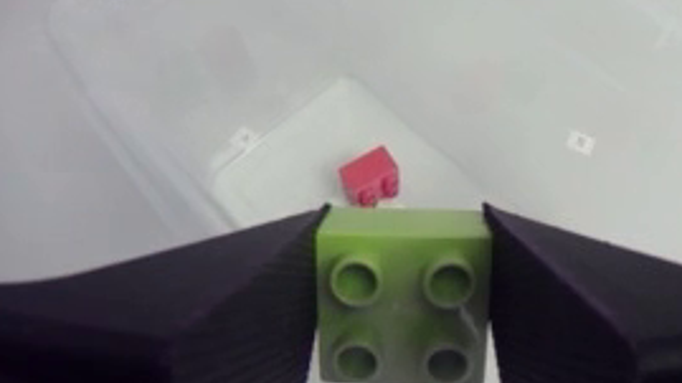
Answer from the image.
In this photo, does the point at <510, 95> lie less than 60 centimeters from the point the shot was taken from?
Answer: Yes.
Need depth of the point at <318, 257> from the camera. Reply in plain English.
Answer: Roughly 9.9 centimeters.
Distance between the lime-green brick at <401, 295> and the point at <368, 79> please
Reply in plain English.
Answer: Around 31.5 centimeters, point to point.
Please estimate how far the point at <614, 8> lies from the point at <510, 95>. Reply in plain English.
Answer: approx 9.0 centimeters
